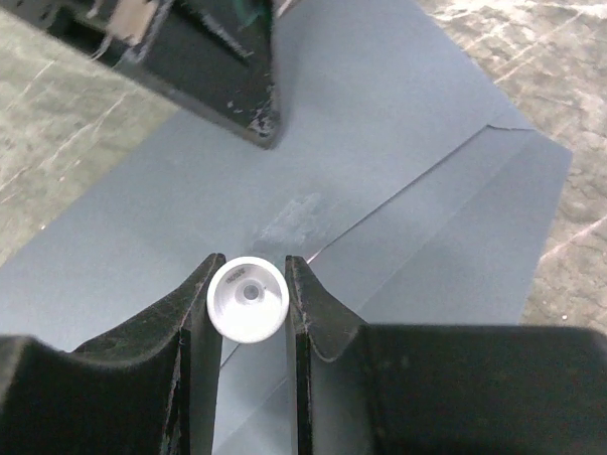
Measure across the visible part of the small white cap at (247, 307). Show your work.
Real span: about 2.3 cm
Edges: (247, 257), (247, 342)
Span in pixels = 342 - 257 = 85 px
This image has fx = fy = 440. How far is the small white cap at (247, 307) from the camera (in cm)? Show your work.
Distance from the camera = focal length * real span / span in pixels = 440 * 2.3 / 85 = 11.9 cm
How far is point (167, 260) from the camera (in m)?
0.176
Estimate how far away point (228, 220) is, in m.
0.178
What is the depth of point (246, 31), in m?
0.137
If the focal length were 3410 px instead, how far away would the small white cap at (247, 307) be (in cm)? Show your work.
Distance from the camera = focal length * real span / span in pixels = 3410 * 2.3 / 85 = 92.3 cm
